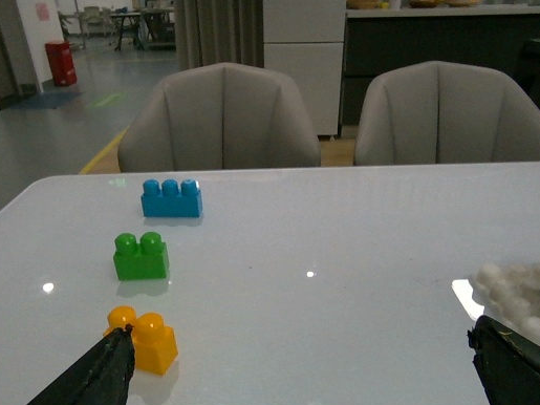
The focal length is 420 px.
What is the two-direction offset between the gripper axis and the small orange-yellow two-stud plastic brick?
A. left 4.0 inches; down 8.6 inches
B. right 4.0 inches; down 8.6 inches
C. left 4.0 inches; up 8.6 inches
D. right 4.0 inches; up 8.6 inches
A
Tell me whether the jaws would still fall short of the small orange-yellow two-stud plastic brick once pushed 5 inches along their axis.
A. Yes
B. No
A
